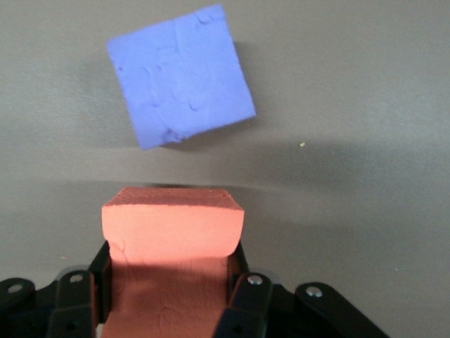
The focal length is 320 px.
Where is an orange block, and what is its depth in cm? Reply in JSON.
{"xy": [172, 226], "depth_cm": 13.3}
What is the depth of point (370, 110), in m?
0.22
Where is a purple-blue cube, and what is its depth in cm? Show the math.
Location: (181, 76)
Endpoints: (124, 97), (237, 59)
Size in the image = sqrt((237 - 124)^2 + (97 - 59)^2) = 119 px
Physical size ≈ 5.9 cm
Depth = focal length * physical size / size in the image = 320 * 5.9 / 119 = 15.9 cm
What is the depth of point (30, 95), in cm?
21.8
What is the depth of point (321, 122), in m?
0.22
